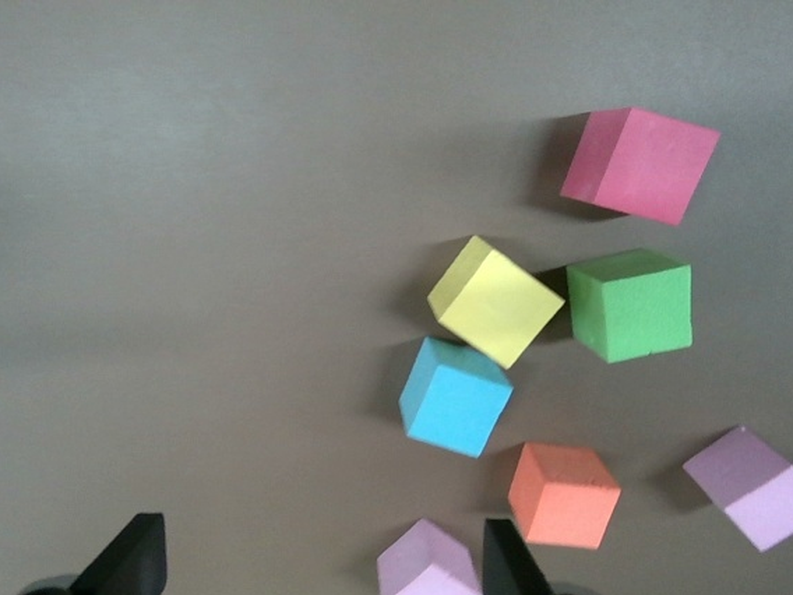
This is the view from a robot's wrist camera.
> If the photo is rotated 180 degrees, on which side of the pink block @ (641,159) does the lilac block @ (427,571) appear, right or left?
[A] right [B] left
[A] right
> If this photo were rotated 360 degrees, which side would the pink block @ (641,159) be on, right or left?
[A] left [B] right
[B] right
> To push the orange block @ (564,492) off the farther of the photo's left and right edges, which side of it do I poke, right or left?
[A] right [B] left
[A] right
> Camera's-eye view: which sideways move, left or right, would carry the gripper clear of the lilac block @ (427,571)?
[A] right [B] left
[B] left
